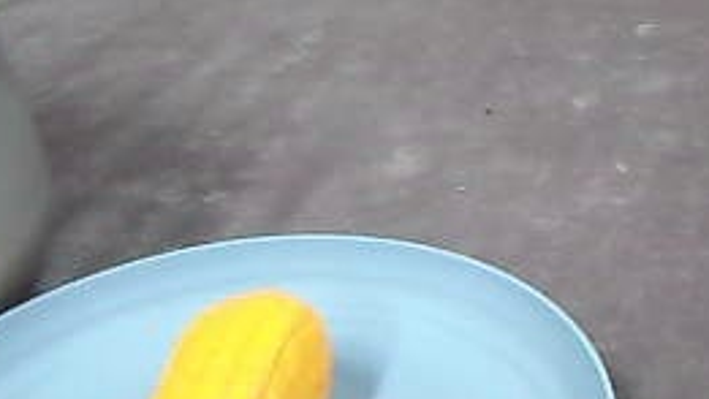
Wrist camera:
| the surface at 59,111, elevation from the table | 0 mm |
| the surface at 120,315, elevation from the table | 16 mm |
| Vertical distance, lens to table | 216 mm |
